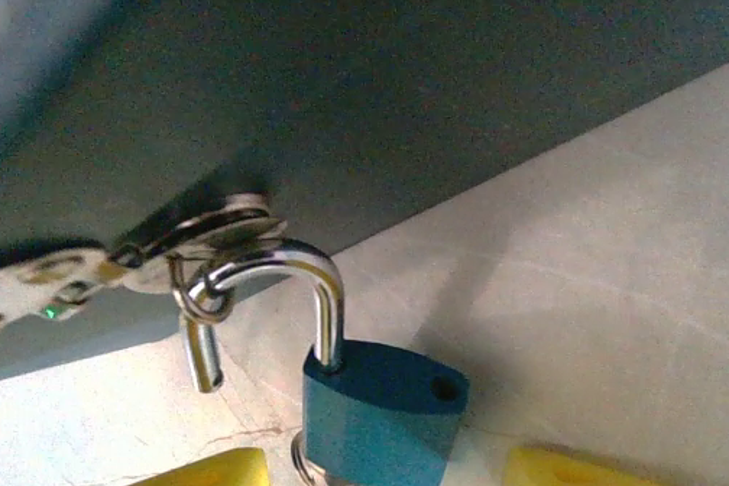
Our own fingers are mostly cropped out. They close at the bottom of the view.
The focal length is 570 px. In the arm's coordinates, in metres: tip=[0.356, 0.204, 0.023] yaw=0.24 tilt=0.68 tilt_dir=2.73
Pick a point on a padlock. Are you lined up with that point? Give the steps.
Padlock: at (381, 418)
Where the gripper would land, going straight down: (385, 476)
Offset right in the image: about 0.004 m
Offset up in the image: about 0.012 m
Image right, in the arm's axes = (cos(yaw), sin(yaw)) = (cos(0.24), sin(0.24)) = (0.971, 0.238)
Image up, in the arm's axes = (-sin(yaw), cos(yaw)) = (-0.238, 0.971)
Move = offset right * image right + offset up * image up = 0.004 * (0.971, 0.238) + 0.012 * (-0.238, 0.971) = (0.001, 0.013) m
Target = tip + move = (0.356, 0.204) + (0.001, 0.013) = (0.357, 0.217) m
Distance to move = sqrt(0.001^2 + 0.013^2) = 0.013 m
Lined up (within 0.02 m)? 0.013 < 0.02, so yes
